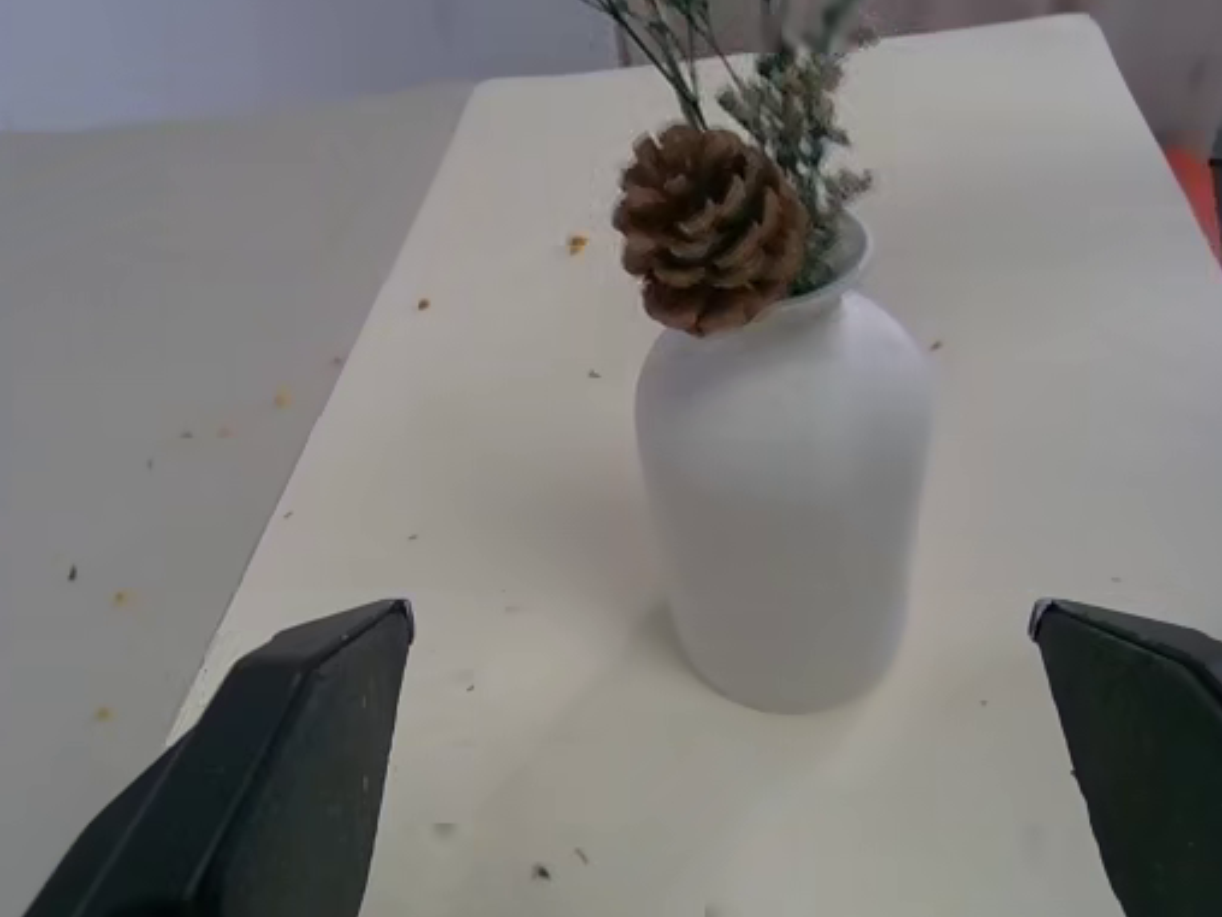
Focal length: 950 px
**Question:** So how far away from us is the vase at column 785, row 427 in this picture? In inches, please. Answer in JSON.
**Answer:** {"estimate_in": 8.3}

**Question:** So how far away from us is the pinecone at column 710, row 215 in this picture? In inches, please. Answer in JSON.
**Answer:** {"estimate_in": 6.7}

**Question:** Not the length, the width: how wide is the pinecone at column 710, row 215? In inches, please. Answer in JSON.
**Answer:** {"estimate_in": 1.4}

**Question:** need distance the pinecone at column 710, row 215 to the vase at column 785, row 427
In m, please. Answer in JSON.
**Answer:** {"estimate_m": 0.056}

